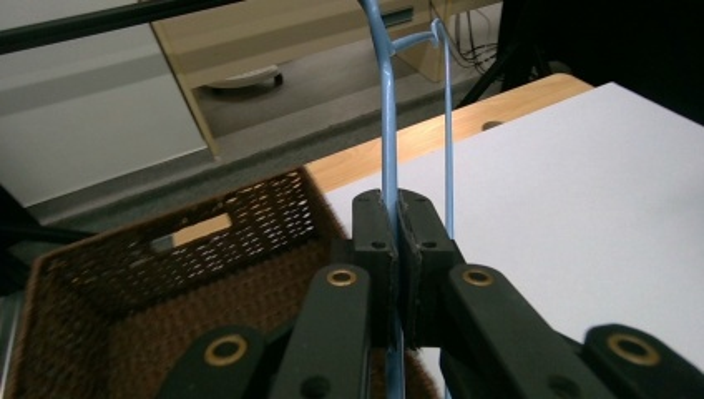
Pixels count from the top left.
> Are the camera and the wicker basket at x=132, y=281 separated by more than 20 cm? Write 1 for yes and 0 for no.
1
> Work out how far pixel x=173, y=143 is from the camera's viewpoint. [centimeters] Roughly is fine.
Around 141 cm.
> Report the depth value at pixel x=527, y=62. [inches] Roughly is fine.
56 in or so.
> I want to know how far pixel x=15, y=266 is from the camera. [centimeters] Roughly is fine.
Its depth is about 112 cm.
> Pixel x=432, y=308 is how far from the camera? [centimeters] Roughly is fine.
8 cm or so.
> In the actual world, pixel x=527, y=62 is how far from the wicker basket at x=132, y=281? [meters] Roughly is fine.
Somewhere around 1.54 m.
